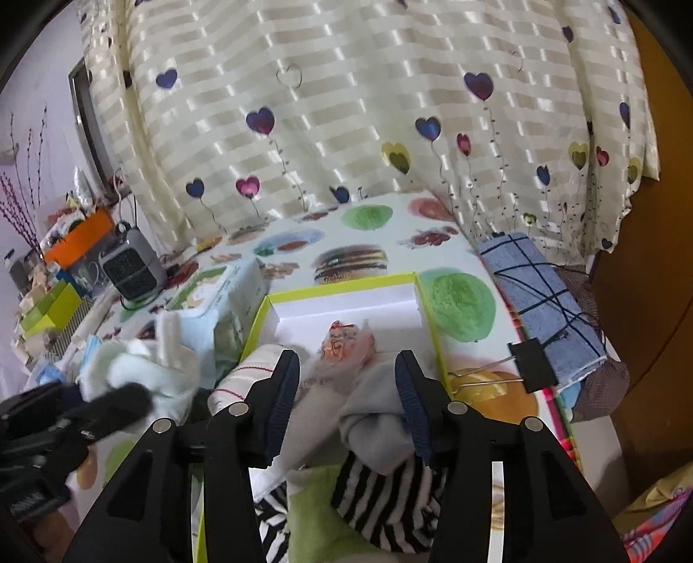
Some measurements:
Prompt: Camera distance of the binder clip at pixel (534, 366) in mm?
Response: 168

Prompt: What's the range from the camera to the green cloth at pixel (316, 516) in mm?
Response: 99

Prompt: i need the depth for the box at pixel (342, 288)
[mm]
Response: 255

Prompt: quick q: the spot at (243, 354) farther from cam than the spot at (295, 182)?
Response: No

